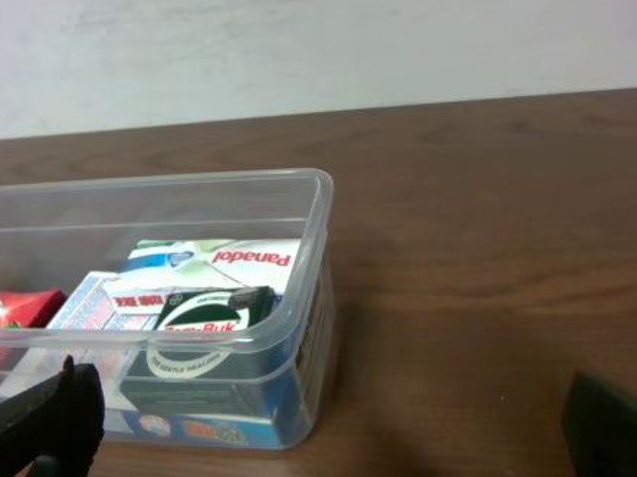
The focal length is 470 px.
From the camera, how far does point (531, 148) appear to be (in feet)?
1.419

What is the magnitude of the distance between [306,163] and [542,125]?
0.243m

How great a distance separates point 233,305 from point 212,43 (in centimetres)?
42.5

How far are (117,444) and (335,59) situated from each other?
45.5cm

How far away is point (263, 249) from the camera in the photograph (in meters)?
0.290

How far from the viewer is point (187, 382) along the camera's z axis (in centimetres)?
22.0

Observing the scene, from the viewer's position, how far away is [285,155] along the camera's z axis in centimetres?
50.9

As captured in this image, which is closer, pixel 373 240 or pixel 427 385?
pixel 427 385

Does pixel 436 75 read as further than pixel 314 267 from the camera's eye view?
Yes

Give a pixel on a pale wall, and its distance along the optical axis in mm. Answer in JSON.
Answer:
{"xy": [337, 38], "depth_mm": 534}

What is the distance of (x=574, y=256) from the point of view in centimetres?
31.2

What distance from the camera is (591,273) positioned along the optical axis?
29.7 cm

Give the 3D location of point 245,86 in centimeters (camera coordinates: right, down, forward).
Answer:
(-9.3, -19.3, 59.6)

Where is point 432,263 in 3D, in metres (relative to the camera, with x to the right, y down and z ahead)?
(0.082, 0.018, 0.334)

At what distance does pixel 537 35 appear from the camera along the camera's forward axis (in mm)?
490

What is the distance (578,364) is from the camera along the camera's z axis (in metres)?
0.249

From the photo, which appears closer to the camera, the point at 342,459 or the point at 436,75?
the point at 342,459

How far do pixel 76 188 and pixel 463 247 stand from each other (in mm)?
273
